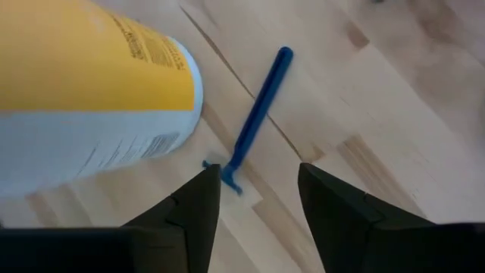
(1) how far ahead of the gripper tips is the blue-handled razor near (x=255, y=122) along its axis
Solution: 3.5 inches.
